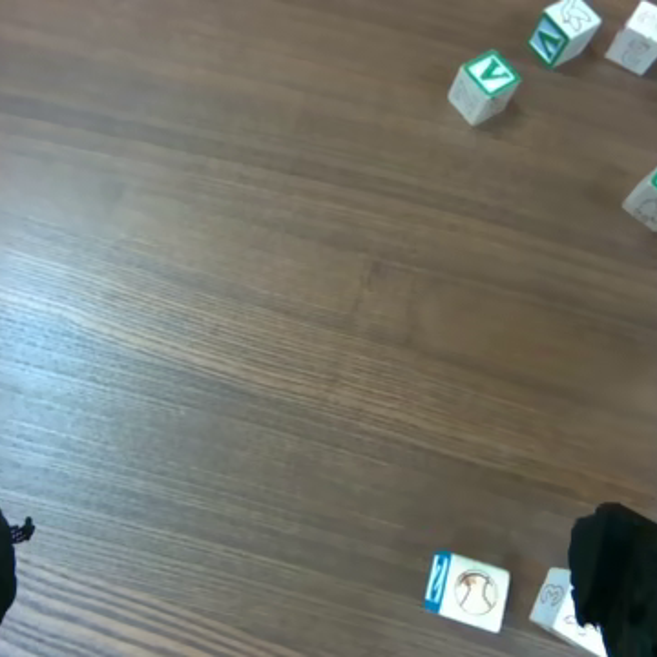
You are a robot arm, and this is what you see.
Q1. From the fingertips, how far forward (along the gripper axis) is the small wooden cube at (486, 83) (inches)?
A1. 13.5

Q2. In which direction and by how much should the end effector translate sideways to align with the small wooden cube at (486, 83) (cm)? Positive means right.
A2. 11.9

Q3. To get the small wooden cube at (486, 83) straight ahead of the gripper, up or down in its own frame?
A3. up

